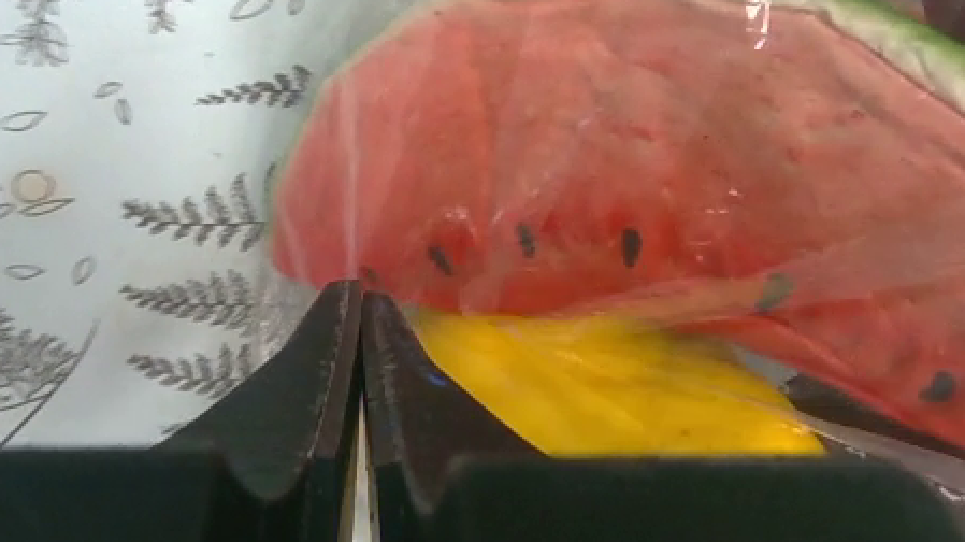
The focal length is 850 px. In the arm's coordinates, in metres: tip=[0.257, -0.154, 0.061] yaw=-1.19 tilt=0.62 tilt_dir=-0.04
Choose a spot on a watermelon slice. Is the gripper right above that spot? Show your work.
Watermelon slice: at (665, 166)
Spot straight below the gripper: (345, 282)
Error right in the image ≈ 0.037 m
Error up in the image ≈ 0.030 m
Image right, in the arm's axes = (cos(yaw), sin(yaw)) = (cos(-1.19), sin(-1.19)) = (0.372, -0.928)
Image up, in the arm's axes = (-sin(yaw), cos(yaw)) = (0.928, 0.372)
Move = error right × image right + error up × image up = 0.037 × (0.372, -0.928) + 0.030 × (0.928, 0.372) = (0.042, -0.023) m
Target = tip + move = (0.257, -0.154) + (0.042, -0.023) = (0.299, -0.177) m
Distance to move = √(0.042² + (-0.023)²) = 0.048 m
Lined up (within 0.02 m)? 0.048 ≥ 0.02, so no
